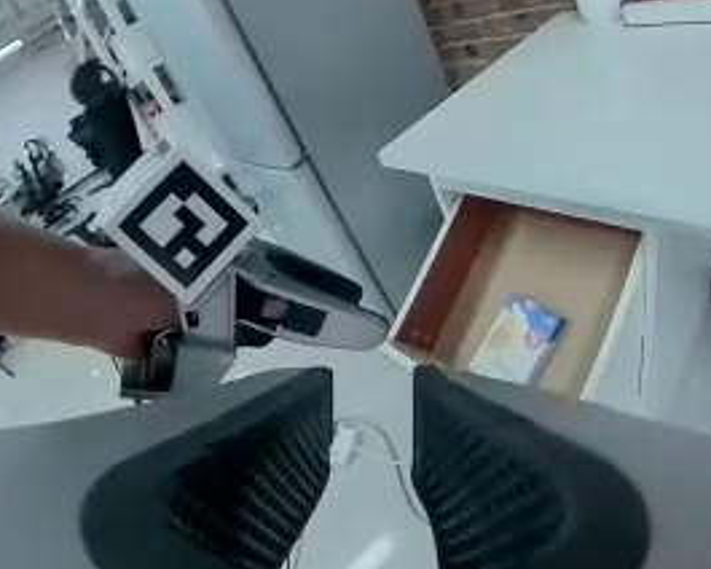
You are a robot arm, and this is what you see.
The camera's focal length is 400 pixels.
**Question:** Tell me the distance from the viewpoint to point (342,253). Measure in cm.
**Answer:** The depth is 106.1 centimetres.

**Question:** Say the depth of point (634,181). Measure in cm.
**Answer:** Close to 33.9 centimetres.

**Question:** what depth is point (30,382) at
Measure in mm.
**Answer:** It's roughly 2132 millimetres from the lens.

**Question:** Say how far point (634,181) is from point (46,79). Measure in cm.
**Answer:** I'd say 613.7 centimetres.

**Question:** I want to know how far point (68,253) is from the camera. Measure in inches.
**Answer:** Somewhere near 8.8 inches.

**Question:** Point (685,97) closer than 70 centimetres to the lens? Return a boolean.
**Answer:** True

